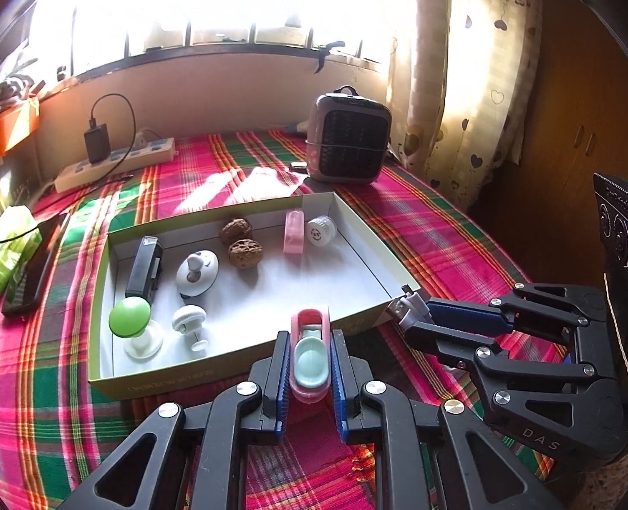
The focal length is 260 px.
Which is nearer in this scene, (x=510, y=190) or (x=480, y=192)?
(x=510, y=190)

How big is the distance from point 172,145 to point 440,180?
0.85 metres

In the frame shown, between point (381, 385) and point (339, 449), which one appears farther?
point (339, 449)

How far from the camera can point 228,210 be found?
0.23 meters

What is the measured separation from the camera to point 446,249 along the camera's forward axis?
0.30m

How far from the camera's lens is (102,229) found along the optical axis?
0.23 metres

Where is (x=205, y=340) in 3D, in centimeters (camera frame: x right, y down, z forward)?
(-7.3, 5.7, 15.5)

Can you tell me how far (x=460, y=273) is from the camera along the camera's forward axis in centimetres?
26.9

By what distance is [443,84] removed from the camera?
0.41m

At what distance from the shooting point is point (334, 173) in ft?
1.16

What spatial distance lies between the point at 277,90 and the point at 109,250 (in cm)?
50.6

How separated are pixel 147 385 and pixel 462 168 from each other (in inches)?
39.31

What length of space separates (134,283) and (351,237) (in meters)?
0.20

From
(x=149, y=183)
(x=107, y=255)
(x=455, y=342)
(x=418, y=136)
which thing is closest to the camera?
(x=455, y=342)

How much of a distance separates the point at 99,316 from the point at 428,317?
0.720ft

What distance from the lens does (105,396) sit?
113mm

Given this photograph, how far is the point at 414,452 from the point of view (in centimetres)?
4.6

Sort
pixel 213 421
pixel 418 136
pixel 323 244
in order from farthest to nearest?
pixel 418 136
pixel 323 244
pixel 213 421

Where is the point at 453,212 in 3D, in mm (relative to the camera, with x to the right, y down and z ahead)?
(236, -76, 387)

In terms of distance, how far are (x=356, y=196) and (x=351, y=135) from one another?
87mm

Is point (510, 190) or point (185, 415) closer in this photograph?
point (185, 415)

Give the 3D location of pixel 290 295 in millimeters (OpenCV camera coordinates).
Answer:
(-19, 33, 207)

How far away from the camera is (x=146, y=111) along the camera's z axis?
399mm
